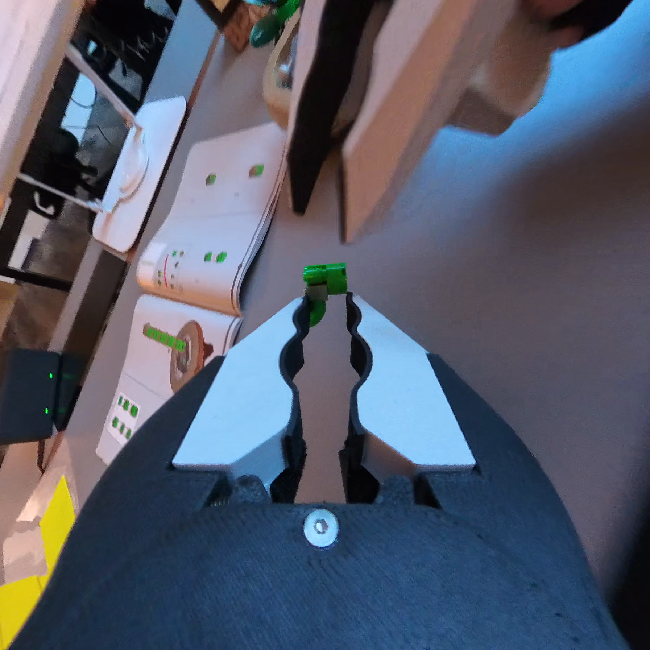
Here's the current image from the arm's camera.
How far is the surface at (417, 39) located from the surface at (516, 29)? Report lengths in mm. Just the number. 38
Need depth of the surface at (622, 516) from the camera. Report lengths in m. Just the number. 0.113
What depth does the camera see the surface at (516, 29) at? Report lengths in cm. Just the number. 7.8
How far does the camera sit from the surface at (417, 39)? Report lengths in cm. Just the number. 6.4
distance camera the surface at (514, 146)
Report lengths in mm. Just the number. 162
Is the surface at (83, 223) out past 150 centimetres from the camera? Yes.
